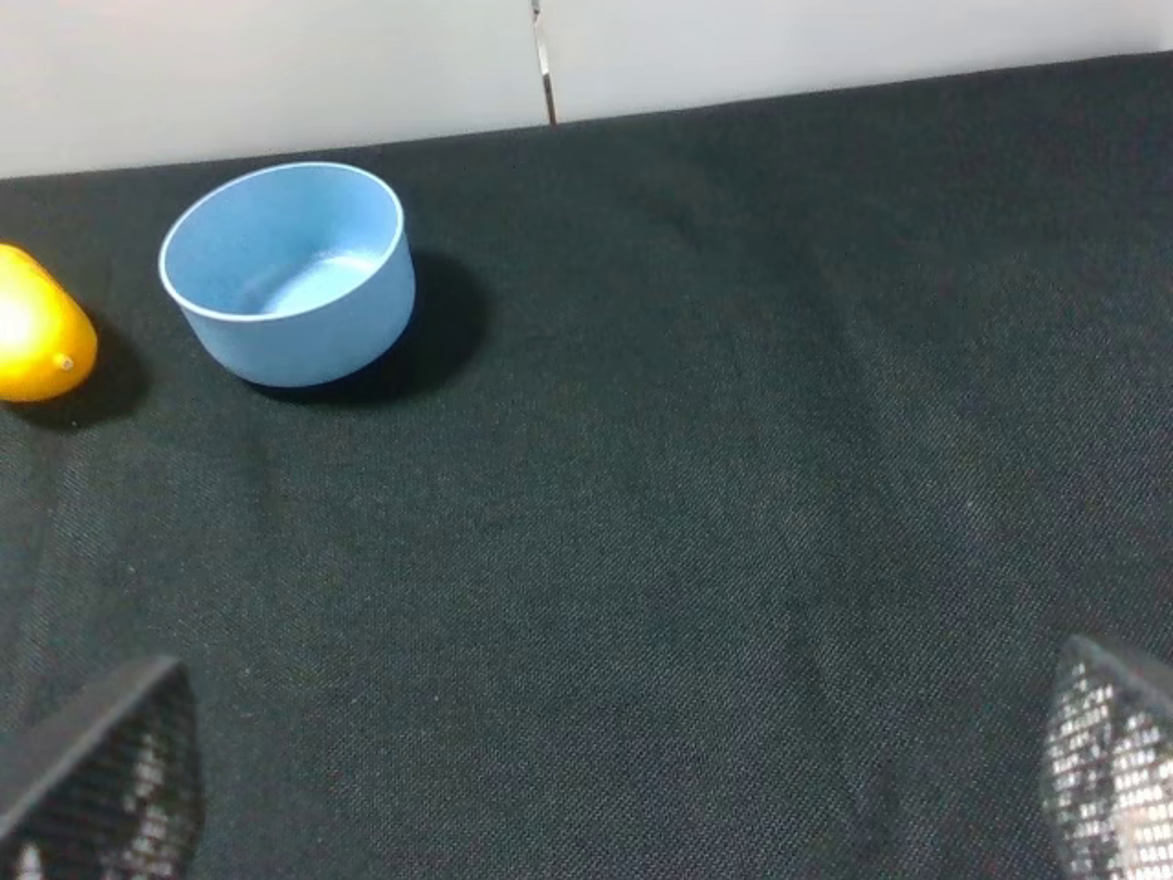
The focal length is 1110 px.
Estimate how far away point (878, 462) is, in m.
0.469
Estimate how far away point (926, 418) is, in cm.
48.2
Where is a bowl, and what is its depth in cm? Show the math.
Location: (303, 338)
Opposite edges: (184, 315), (405, 236)
Span in the image = sqrt((405 - 184)^2 + (315 - 236)^2) = 235 px
Actual span: about 9.9 cm
Distance = focal length * actual span / span in the image = 1110 * 9.9 / 235 = 46.8 cm
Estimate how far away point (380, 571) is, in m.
0.456
